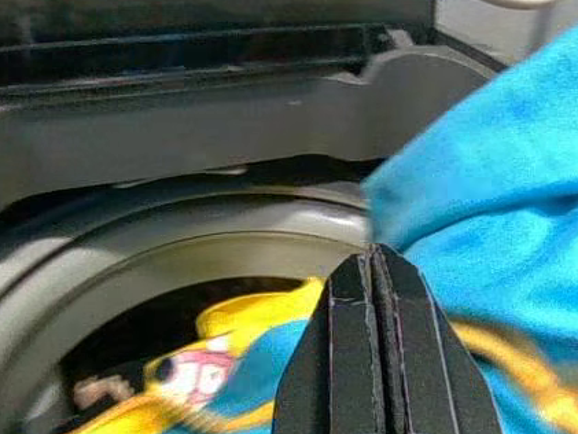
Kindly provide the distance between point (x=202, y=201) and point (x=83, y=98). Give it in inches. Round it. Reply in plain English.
6 inches or so.

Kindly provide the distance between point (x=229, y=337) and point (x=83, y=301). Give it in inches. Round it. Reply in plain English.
5 inches or so.

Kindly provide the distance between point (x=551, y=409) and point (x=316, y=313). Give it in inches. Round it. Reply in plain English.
2 inches or so.

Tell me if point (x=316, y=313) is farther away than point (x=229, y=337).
no

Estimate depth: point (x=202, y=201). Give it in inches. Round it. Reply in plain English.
Roughly 18 inches.

